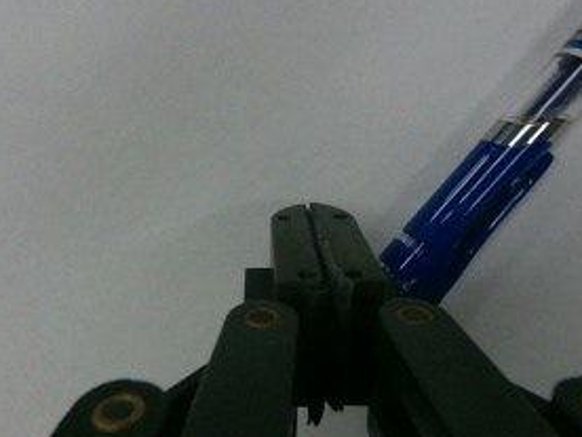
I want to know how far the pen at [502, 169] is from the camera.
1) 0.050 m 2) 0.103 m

2

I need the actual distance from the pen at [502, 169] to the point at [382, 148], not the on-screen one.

0.027 m

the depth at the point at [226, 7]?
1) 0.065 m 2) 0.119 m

2

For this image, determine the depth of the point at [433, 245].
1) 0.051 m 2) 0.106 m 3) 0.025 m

2

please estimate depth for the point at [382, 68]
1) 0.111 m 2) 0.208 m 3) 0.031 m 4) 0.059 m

1

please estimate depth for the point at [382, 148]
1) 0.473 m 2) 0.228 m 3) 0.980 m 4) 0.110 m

4

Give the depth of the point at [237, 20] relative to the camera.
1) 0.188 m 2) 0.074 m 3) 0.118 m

3

